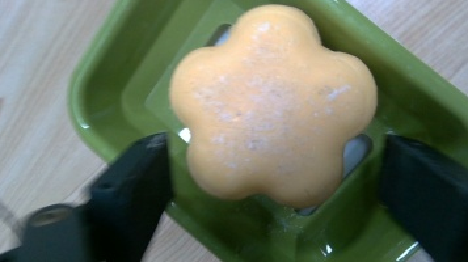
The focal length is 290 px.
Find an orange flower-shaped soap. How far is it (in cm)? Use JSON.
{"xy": [273, 97], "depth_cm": 8.3}
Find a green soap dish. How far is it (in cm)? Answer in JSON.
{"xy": [421, 101], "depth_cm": 9.1}
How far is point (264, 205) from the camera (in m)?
0.127
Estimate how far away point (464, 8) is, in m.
0.108
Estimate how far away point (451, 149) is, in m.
0.086
